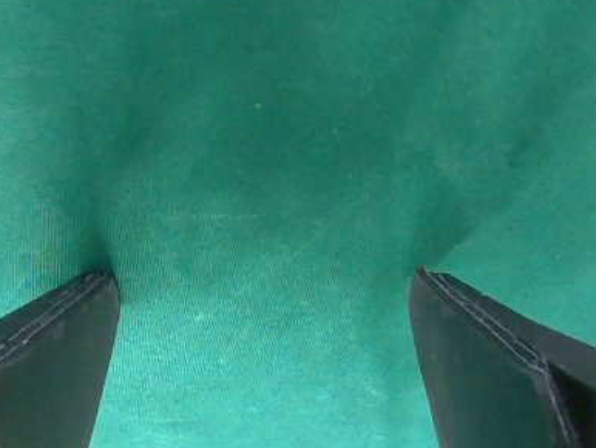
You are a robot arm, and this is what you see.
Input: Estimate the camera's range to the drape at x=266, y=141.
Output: 12.7 cm
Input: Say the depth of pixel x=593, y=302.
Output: 17.2 cm
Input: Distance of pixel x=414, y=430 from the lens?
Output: 18.9 cm
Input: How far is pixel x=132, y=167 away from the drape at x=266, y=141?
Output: 2.9 cm
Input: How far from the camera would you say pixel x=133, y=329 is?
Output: 14.9 cm
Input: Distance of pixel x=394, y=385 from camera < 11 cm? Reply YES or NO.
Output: NO
